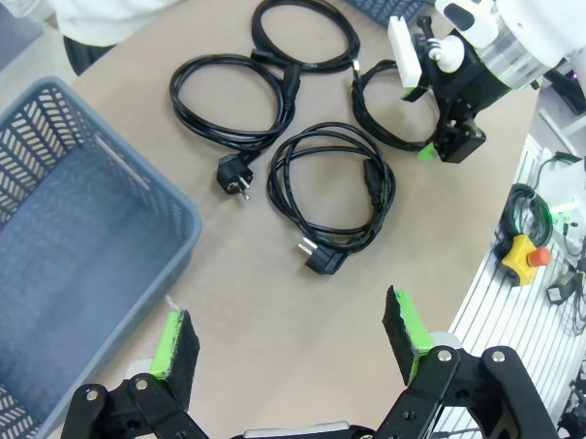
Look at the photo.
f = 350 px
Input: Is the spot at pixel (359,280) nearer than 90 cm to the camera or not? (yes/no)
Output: yes
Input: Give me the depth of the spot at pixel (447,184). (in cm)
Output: 47.6 cm
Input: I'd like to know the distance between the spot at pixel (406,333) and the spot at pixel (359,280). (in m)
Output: 0.300 m
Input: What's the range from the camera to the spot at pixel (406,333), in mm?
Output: 113 mm
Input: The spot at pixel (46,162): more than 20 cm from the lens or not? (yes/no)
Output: yes
